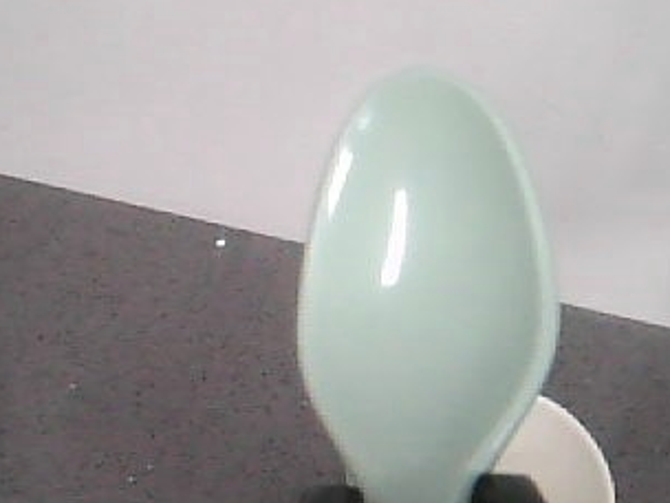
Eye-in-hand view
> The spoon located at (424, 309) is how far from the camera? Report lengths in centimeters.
12.7 cm
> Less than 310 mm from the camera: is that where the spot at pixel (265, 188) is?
No
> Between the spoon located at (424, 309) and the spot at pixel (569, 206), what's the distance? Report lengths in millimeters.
522 mm
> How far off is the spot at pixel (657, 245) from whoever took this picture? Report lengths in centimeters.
63.5 cm
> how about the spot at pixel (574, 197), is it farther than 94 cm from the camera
No
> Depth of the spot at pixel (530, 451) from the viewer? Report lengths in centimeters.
38.0 cm
